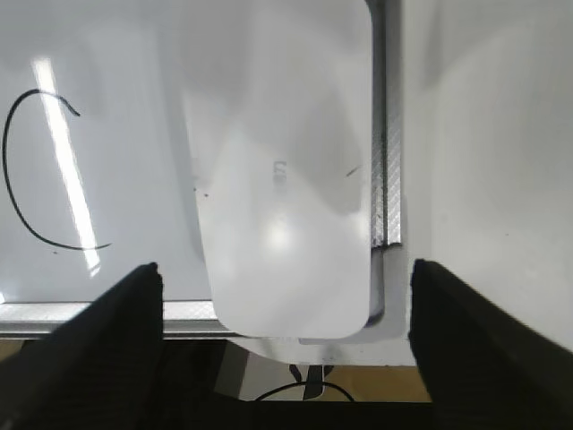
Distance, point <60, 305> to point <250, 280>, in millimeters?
roughly 110 millimeters
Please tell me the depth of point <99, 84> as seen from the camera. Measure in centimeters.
roughly 17.5 centimeters
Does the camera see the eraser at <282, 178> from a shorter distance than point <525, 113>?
yes
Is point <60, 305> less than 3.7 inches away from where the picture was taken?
no
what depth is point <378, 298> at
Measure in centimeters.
roughly 19.1 centimeters
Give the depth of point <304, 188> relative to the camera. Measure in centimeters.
roughly 14.8 centimeters
